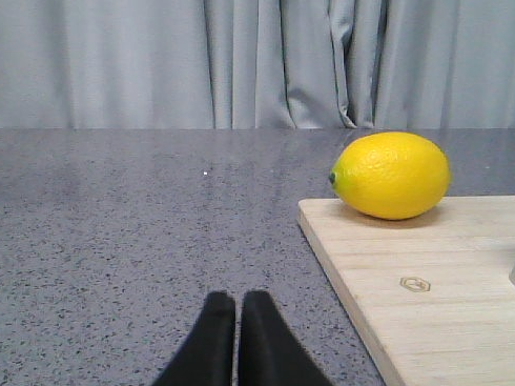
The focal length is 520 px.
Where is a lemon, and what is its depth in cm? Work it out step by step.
Location: (389, 175)
Edges: (330, 175), (450, 175)
Span in the image = 450 - 330 = 120 px
Real span ≈ 8.5 cm
Depth = focal length * real span / span in the image = 520 * 8.5 / 120 = 36.8 cm
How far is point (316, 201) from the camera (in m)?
0.42
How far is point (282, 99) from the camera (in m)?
0.73
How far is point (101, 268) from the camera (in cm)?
34.9
